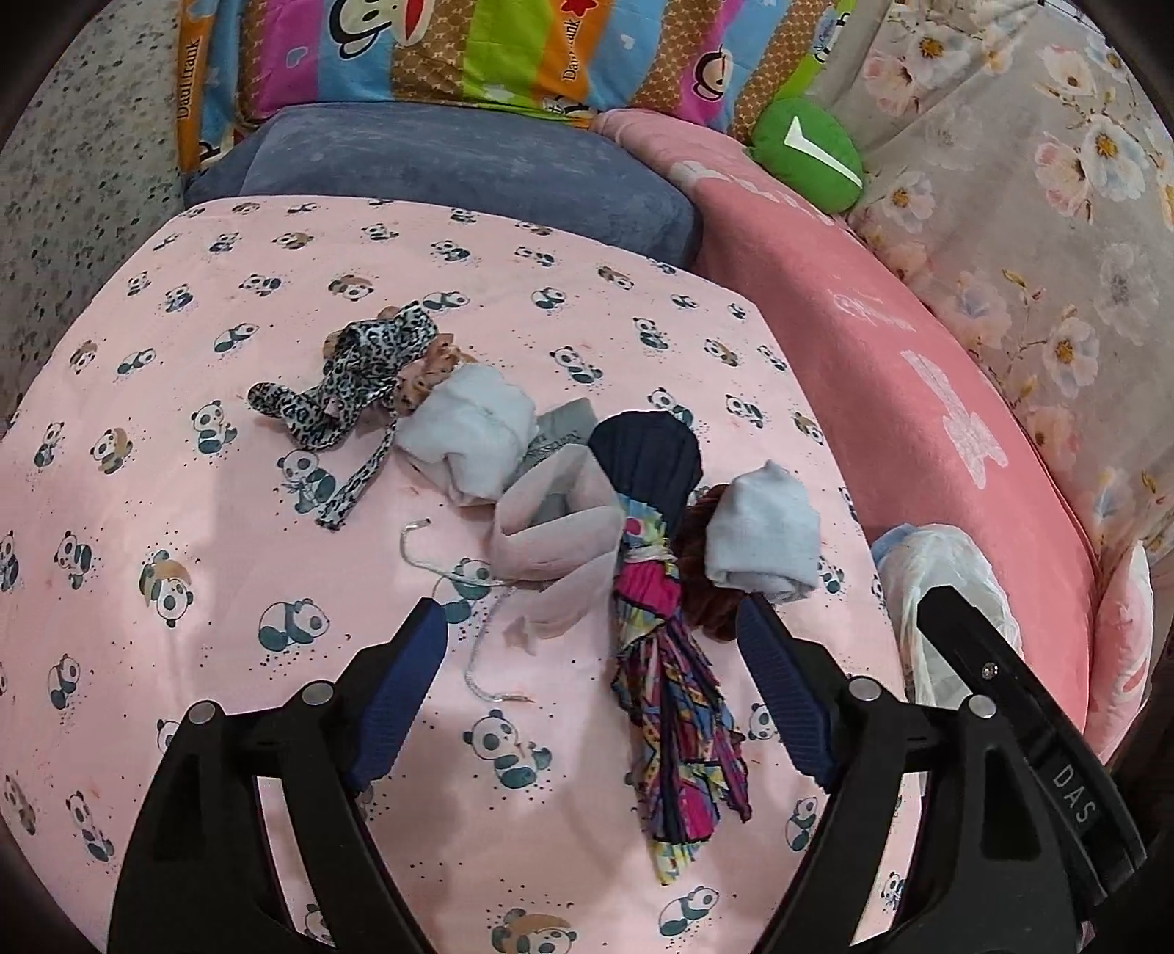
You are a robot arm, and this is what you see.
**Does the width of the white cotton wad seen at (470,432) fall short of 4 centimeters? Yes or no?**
no

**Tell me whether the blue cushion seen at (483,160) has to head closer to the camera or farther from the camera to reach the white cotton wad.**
closer

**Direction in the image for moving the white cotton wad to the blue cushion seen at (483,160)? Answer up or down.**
up

